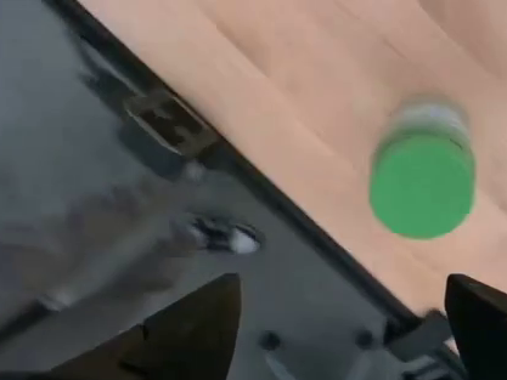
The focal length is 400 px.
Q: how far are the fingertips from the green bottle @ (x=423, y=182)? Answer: 7.2 centimeters
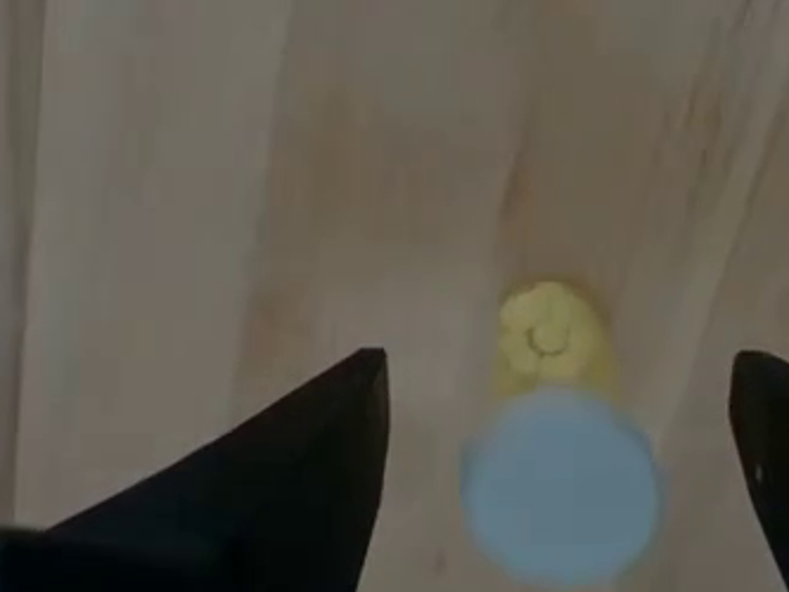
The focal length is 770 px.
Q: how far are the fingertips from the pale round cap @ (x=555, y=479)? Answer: 1.5 centimeters
